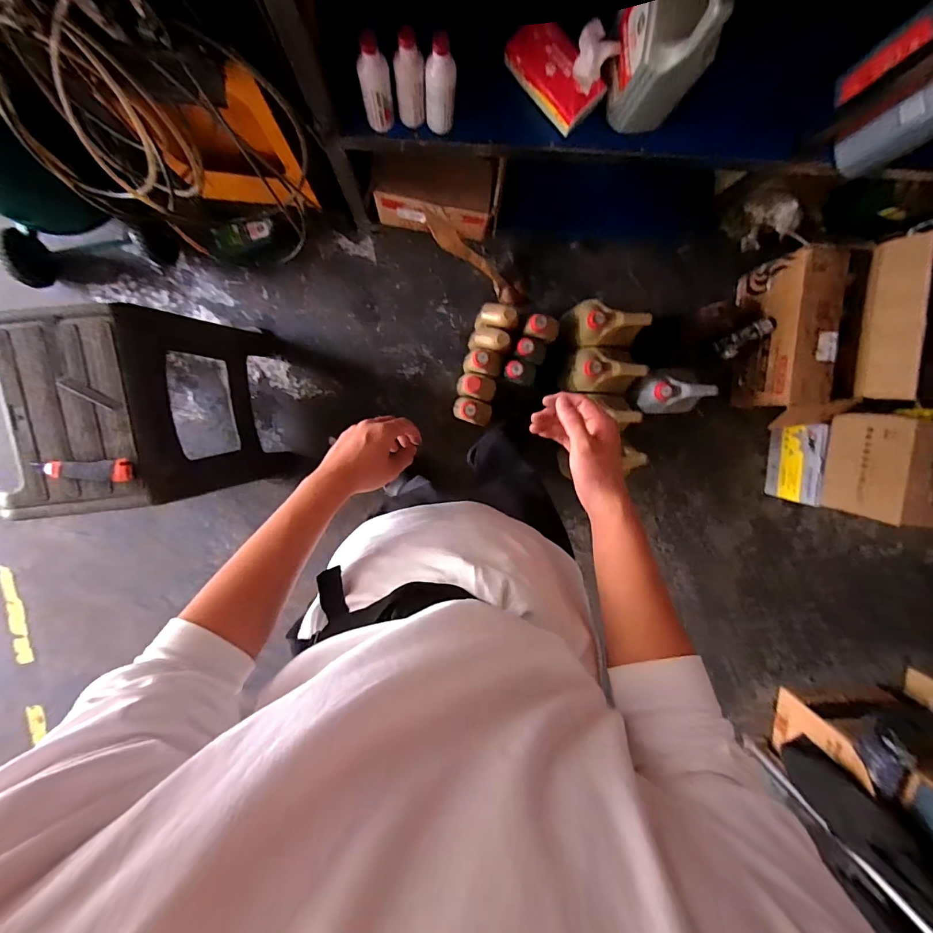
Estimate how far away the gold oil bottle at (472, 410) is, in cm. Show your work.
Edges: (453, 405), (491, 417)
True size: about 11.6 cm
Size in the image = sqrt((491 - 453)^2 + (417 - 405)^2) = 40 px
Focal length: about 430 px
Depth = focal length * true size / size in the image = 430 * 11.6 / 40 = 124.7 cm
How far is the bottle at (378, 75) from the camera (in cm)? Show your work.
Edges: (366, 30), (383, 134)
True size: about 18.2 cm
Size in the image = sqrt((383 - 366)^2 + (134 - 30)^2) = 105 px
Depth = focal length * true size / size in the image = 430 * 18.2 / 105 = 74.5 cm
